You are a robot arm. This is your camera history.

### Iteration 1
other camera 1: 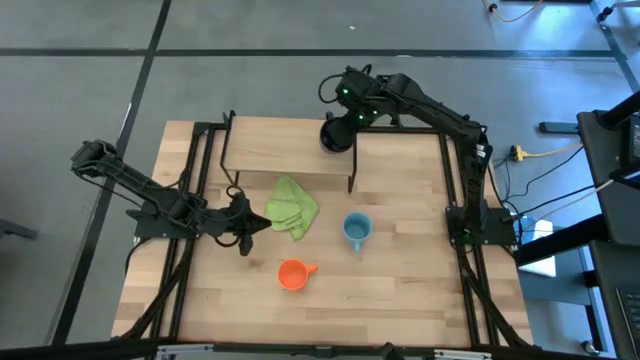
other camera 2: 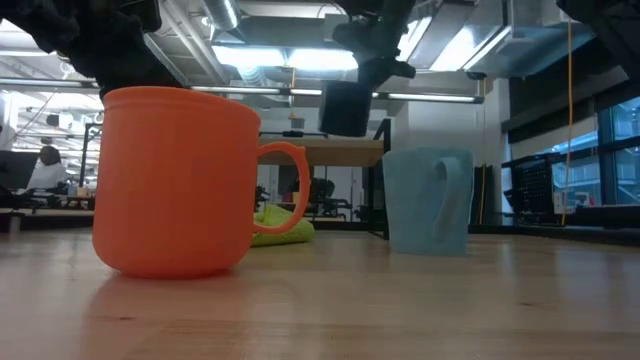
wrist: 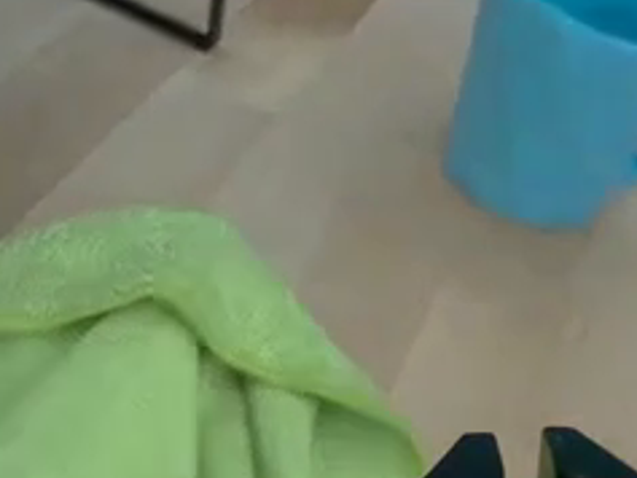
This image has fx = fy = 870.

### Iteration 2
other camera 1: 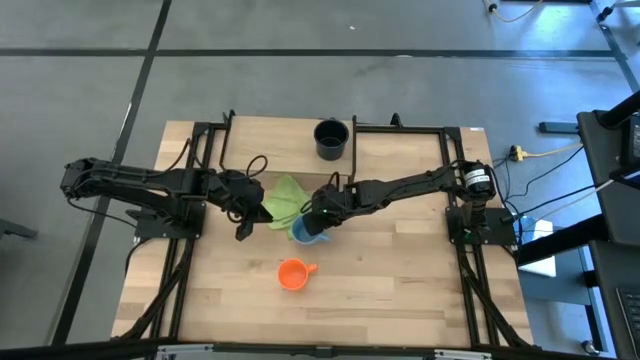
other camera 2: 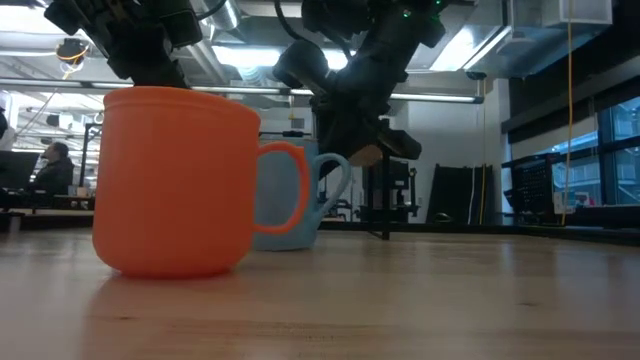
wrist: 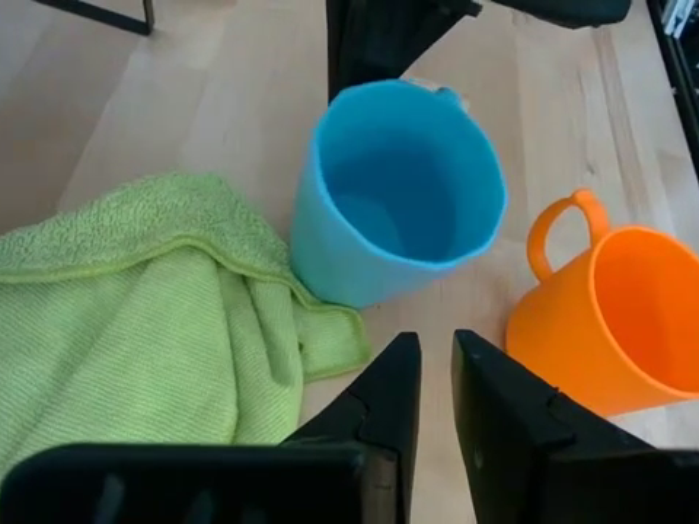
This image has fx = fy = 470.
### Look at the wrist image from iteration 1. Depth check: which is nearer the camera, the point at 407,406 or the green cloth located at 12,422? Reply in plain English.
Between the point at 407,406 and the green cloth located at 12,422, the one that comes first in depth is the green cloth located at 12,422.

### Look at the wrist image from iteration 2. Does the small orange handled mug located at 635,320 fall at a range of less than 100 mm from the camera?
No

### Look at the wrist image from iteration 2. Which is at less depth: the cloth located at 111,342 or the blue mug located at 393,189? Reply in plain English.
Between the cloth located at 111,342 and the blue mug located at 393,189, the one closer to the camera is the cloth.

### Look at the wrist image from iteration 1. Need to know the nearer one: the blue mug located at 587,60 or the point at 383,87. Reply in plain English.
Comparing how far the blue mug located at 587,60 and the point at 383,87 are from the camera, the nearer is the blue mug located at 587,60.

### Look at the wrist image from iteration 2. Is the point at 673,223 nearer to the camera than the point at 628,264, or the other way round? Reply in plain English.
Between the point at 673,223 and the point at 628,264, the nearer to the camera turns out to be the point at 628,264.

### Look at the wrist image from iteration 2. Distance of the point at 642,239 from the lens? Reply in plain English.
Looking through the camera, the point at 642,239 is about 227 mm away.

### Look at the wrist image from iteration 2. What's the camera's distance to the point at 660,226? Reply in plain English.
The distance from the camera to the point at 660,226 is 365 mm.

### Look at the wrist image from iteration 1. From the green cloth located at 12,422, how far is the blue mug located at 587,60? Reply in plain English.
The Euclidean distance from the green cloth located at 12,422 to the blue mug located at 587,60 measures 212 mm.

